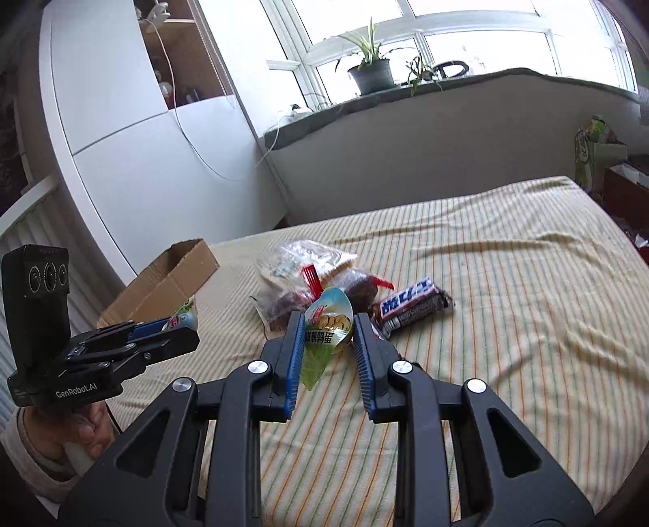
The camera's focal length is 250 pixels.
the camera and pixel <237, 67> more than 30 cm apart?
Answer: yes
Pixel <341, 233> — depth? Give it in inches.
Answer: 14.7 in
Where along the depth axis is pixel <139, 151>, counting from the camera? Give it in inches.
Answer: 17.1 in
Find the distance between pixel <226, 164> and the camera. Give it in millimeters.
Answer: 698 mm
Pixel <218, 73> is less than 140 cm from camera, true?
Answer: yes
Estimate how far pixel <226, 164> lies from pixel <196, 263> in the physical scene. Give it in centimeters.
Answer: 43.0 cm
